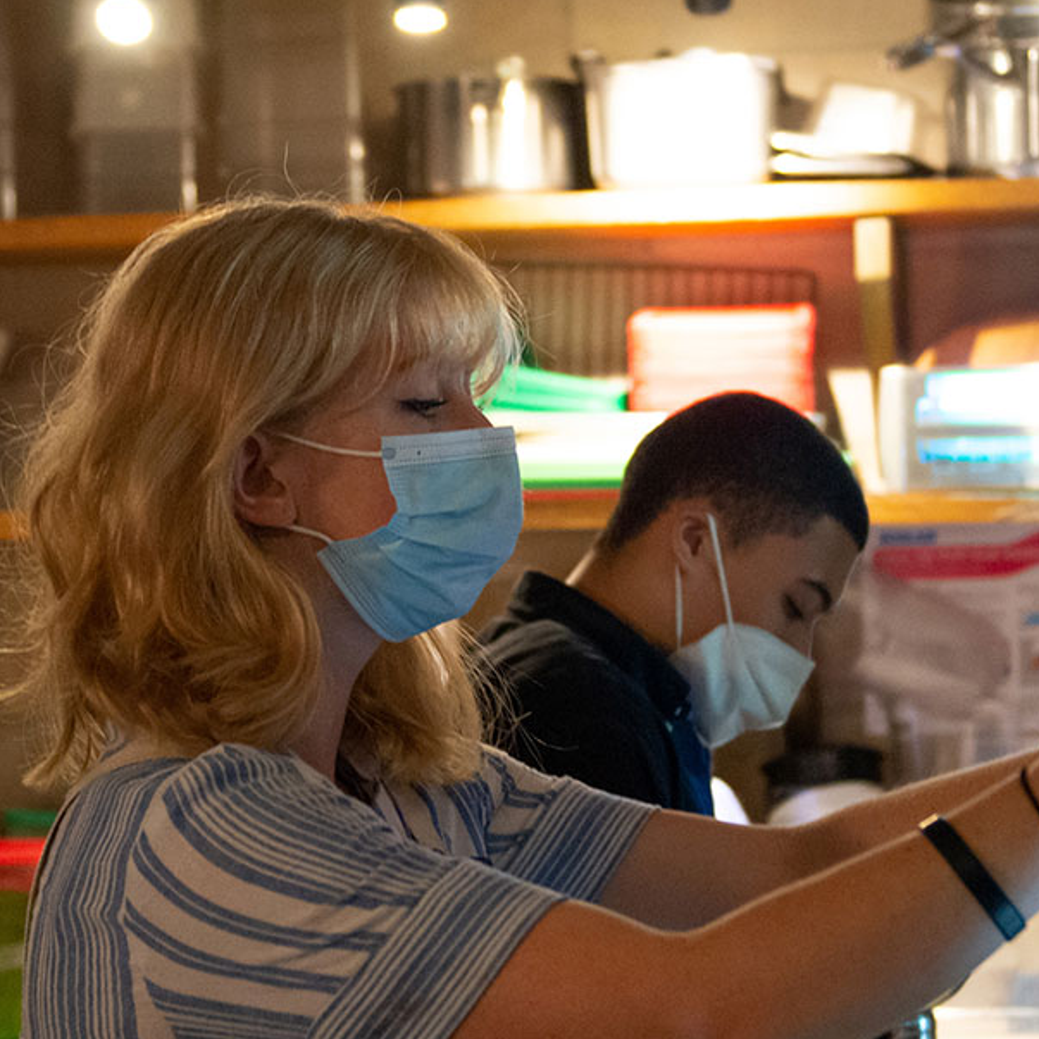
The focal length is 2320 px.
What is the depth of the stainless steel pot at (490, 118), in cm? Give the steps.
Edge pixels: (401, 126), (582, 126)
Physical size ≈ 30.6 cm
Size in the image = 582 - 401 = 181 px
Depth = focal length * physical size / size in the image = 2320 * 30.6 / 181 = 392.2 cm
